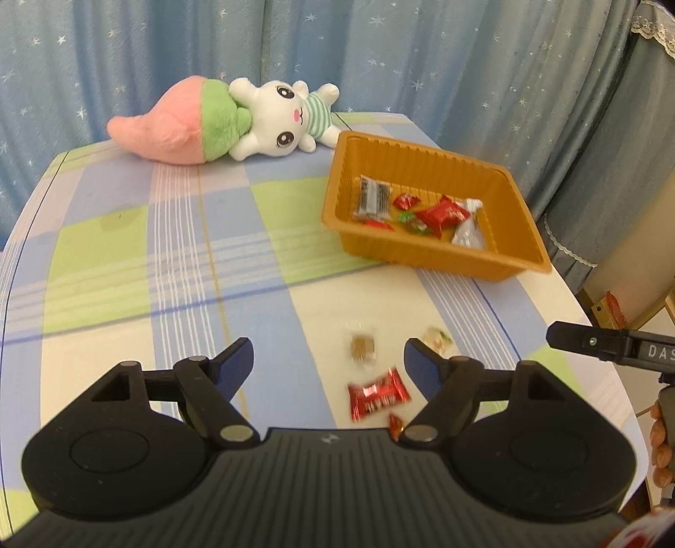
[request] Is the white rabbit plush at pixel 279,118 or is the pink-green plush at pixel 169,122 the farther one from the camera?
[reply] the white rabbit plush
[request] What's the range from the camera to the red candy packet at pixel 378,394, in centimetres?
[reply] 26 centimetres
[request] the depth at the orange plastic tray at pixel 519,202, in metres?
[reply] 0.38 metres
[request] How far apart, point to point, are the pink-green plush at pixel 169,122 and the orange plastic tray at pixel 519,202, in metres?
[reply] 0.48 metres
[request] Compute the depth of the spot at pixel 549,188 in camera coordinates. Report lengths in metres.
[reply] 1.08 metres
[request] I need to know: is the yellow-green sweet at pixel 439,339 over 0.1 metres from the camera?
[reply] yes
